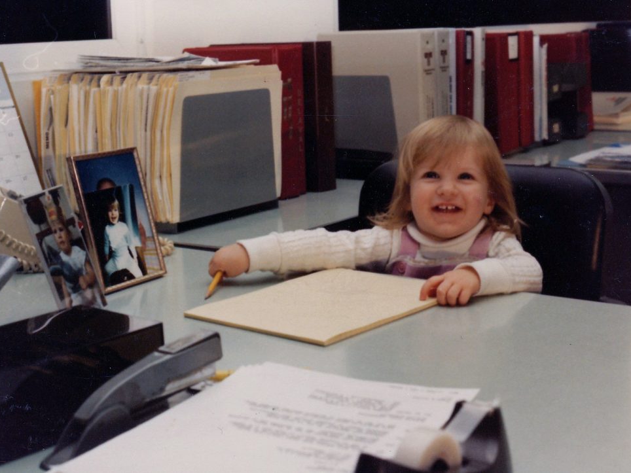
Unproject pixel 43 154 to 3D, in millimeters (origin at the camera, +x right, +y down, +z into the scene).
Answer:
(-608, -185, 1737)

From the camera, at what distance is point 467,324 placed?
1047 mm

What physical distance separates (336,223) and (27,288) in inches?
26.8

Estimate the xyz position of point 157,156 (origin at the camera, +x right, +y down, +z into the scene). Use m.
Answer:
(-0.33, -0.17, 1.61)

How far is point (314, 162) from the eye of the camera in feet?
6.81

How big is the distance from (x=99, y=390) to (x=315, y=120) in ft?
4.78

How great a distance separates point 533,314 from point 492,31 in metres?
1.86

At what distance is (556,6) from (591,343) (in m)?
2.87

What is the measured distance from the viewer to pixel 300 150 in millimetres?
2039

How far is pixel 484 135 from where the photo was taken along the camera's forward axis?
1.48m

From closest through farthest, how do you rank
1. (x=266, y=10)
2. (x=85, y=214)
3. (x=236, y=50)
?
(x=85, y=214)
(x=236, y=50)
(x=266, y=10)

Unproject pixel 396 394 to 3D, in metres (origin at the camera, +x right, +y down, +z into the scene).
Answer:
(0.08, 0.15, 0.73)

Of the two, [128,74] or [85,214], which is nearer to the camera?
[85,214]

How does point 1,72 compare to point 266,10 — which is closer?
point 1,72

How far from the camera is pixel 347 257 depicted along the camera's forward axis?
1.43m

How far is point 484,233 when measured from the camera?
4.79 ft

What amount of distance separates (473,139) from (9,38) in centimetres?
107

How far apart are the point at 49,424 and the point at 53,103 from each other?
1.12 m

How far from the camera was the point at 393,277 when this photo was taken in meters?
1.29

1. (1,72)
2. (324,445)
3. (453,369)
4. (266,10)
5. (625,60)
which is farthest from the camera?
(625,60)

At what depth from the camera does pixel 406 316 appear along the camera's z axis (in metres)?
1.08

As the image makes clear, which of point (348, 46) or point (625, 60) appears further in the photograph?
point (625, 60)

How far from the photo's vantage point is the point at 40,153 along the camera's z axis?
175cm
